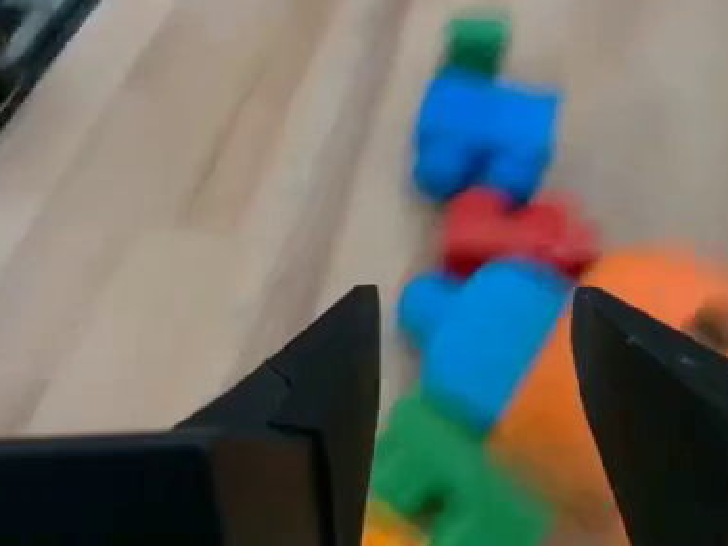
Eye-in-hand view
1. What forward distance along the tool axis separates the fingertips from the blue block at 477,320? A rough figure will do.
Something like 105 mm.
2. If the end effector travels 100 mm straight along where it's pointed, does it stop short of the green block at 477,33? (Y/N)
Y
3. Seen from my wrist camera, is the blue block at 477,320 above or below my line, and how far? A rough figure will do.
Nudge it 65 mm down.
4. Gripper pointing at the green block at 477,33 with under 10 mm of offset from its axis? (Y/N)
N
